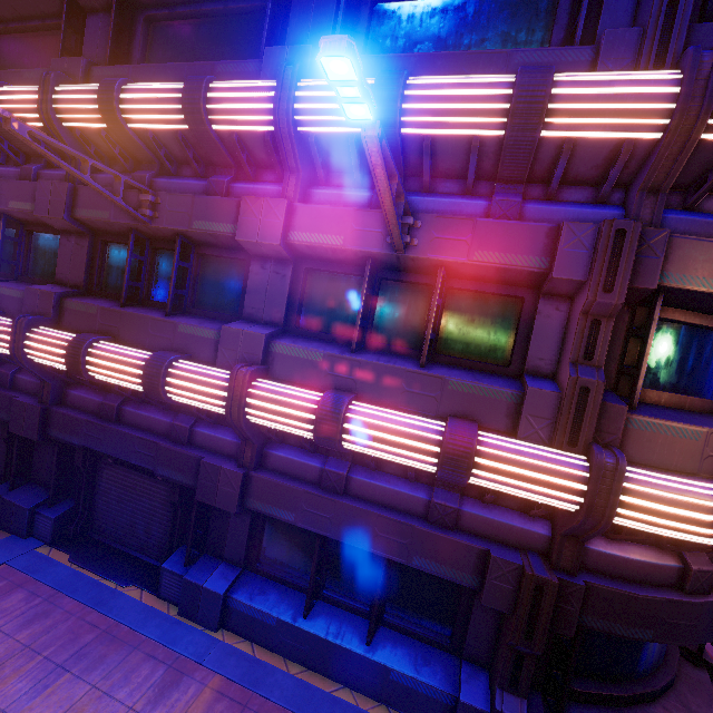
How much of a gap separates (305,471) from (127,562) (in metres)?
4.86

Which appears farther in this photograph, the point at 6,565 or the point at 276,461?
the point at 6,565

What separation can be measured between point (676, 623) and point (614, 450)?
279cm

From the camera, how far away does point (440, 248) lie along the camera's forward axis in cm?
532

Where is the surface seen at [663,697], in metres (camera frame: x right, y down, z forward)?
(5.01, 5.57, 5.82)

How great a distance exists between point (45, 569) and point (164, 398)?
4.62m

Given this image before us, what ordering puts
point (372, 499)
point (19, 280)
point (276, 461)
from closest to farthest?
point (372, 499) → point (276, 461) → point (19, 280)

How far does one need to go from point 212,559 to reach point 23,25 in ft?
42.5

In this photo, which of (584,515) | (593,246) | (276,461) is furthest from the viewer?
(276,461)

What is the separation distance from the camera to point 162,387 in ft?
19.9

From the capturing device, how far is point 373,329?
20.9ft

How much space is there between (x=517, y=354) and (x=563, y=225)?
1.91 meters

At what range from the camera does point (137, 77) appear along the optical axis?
6859 millimetres

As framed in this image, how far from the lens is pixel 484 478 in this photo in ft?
15.5

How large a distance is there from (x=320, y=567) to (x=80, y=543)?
5.72m

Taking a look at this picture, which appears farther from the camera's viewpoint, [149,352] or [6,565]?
[6,565]

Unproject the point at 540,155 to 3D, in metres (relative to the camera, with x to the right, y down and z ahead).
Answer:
(2.55, -2.78, 4.92)

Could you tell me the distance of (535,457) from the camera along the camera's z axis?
4551 millimetres

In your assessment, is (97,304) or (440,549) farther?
(97,304)

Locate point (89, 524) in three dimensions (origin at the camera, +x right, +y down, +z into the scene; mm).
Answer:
(-6122, 3847, 8180)

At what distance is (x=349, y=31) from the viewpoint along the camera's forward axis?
6.14 meters

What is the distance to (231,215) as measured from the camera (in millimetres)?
6328

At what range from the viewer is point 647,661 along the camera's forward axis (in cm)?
586
